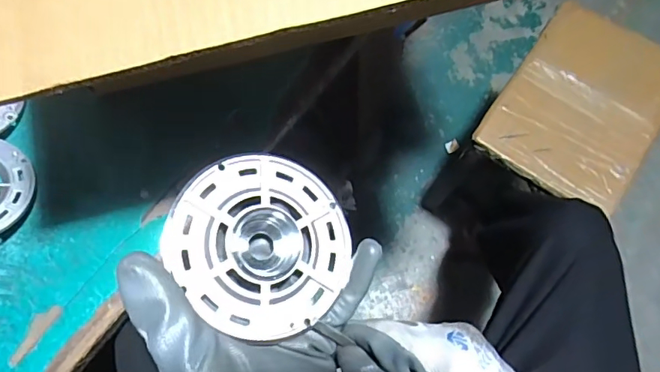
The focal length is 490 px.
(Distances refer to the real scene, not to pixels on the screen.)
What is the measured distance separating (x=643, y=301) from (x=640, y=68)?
2.032ft

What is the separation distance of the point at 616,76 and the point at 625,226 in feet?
1.643

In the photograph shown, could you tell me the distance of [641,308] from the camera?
44.20 inches

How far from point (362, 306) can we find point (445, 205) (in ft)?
0.962

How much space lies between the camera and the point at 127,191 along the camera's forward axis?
44.0cm

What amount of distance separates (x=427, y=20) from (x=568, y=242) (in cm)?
99.0

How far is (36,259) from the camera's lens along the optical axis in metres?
0.429

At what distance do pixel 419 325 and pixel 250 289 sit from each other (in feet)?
0.324

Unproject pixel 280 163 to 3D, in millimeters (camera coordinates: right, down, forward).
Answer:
(-31, -14, 309)

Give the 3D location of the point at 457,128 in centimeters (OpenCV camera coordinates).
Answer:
(32.8, -14.7, 125.8)

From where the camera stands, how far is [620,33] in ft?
2.545

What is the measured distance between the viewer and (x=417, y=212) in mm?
1182

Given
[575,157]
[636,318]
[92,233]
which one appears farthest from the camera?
[636,318]

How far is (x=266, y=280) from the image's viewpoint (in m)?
0.285

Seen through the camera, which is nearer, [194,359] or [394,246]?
[194,359]

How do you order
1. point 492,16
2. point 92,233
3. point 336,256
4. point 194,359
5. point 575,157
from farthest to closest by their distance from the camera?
1. point 492,16
2. point 575,157
3. point 92,233
4. point 336,256
5. point 194,359

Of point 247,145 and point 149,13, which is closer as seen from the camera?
point 149,13

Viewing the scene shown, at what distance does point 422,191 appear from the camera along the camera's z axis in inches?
47.48

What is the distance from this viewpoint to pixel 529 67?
798mm

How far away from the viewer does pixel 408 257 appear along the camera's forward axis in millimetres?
1139

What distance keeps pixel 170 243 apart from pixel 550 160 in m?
0.653

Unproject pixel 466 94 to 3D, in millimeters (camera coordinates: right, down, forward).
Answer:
(362, -241, 1299)
